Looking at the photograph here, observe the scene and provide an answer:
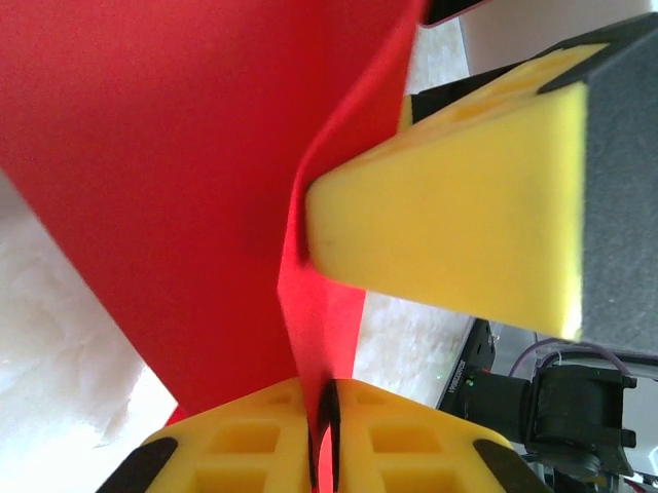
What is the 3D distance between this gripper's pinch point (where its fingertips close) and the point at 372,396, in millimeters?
18

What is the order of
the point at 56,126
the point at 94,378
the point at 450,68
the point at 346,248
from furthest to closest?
the point at 450,68, the point at 94,378, the point at 56,126, the point at 346,248

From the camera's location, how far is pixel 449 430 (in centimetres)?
6.6

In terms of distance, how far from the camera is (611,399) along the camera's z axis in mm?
331

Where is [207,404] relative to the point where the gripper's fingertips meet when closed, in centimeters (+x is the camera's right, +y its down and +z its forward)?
(-3.8, 1.5, 3.6)

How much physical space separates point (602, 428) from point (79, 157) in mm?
398

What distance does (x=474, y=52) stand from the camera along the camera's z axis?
483 millimetres

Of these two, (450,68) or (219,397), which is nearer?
(219,397)

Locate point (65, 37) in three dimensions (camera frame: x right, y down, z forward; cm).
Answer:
(-7.9, -6.6, 12.4)

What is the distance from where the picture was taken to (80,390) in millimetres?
146

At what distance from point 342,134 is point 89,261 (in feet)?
0.335

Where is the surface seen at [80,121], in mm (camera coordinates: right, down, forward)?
(-77, -41, 127)

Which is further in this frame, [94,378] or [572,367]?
[572,367]

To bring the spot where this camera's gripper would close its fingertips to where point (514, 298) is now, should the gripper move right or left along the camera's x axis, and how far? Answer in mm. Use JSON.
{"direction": "right", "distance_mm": 24}

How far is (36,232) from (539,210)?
0.150 m

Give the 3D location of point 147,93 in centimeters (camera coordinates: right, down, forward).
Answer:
(-5.7, -5.1, 13.0)

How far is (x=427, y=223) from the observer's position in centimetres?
5.5

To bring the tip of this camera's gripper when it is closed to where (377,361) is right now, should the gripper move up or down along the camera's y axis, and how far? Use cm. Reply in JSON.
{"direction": "down", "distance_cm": 5.0}

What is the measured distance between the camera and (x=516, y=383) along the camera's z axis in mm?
397

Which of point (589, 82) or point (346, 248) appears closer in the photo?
point (589, 82)

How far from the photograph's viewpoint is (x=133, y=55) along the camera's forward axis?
0.128m

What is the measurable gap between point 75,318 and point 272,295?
0.076 m

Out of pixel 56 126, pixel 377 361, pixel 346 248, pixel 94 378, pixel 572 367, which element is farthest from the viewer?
pixel 572 367

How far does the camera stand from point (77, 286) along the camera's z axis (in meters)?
0.145

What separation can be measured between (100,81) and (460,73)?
16.05 inches

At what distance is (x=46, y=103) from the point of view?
0.408 ft

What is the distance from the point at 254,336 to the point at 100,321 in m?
0.066
